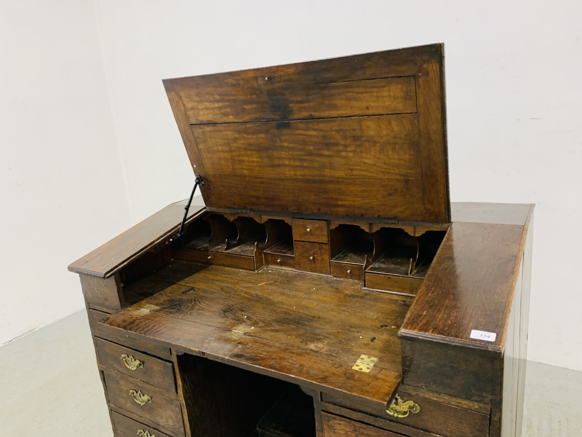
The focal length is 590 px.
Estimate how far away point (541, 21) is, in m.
1.89
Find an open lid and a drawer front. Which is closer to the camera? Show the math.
Open lid: pixel (322, 137), depth ≈ 158.4 cm
Drawer front: pixel (216, 258), depth ≈ 194.8 cm
Comparison: 158.4 < 194.8
Closer to the camera: open lid
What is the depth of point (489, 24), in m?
1.96
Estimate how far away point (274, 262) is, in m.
1.88
